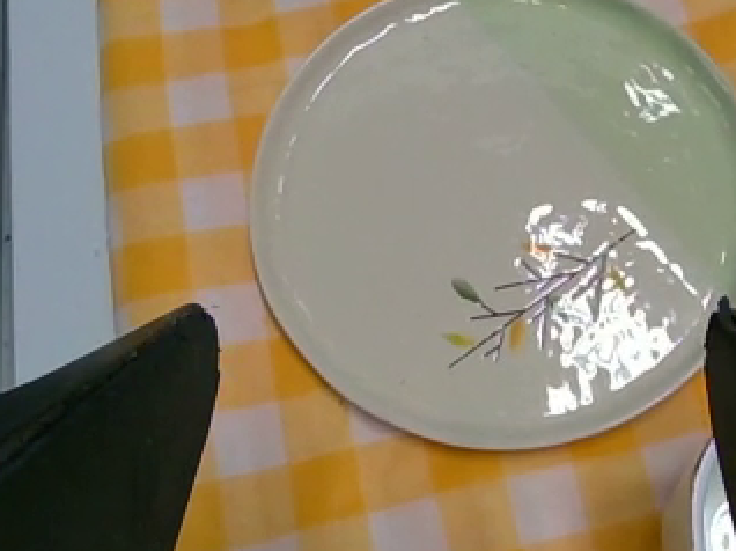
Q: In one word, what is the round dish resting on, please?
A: Tablecloth
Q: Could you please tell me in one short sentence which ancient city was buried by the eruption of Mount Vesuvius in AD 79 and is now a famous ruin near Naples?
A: The city was Pompeii.
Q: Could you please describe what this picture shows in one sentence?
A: A shiny round plate decorated with a leafy twig sits on a checked cloth, with dark gripper fingers at the left and right edges and part of a pale, rounded item in the lower right corner.
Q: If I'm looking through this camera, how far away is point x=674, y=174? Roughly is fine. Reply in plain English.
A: Point x=674, y=174 sits about 36 cm away.
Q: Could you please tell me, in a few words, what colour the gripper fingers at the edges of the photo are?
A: Black
